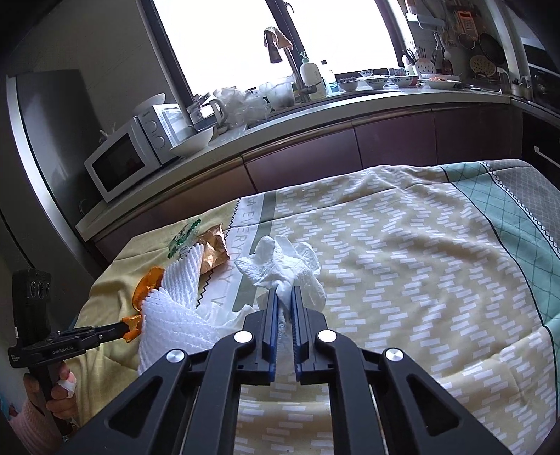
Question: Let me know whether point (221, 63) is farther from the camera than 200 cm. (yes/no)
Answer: no

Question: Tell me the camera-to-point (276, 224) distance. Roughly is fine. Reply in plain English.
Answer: Point (276, 224) appears at a camera distance of 30 cm.

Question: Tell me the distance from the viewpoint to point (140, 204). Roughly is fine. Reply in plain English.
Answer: In this image, the depth of point (140, 204) is roughly 61 cm.

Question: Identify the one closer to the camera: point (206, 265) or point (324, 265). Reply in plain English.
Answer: Out of point (206, 265) and point (324, 265), closest to the camera is point (324, 265).

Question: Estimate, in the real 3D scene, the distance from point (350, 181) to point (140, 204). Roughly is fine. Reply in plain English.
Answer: Taking depth into account, point (350, 181) and point (140, 204) are 65 cm apart.

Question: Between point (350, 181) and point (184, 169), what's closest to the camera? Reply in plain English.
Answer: In this photo, of point (350, 181) and point (184, 169), the one closer to the camera is point (350, 181).

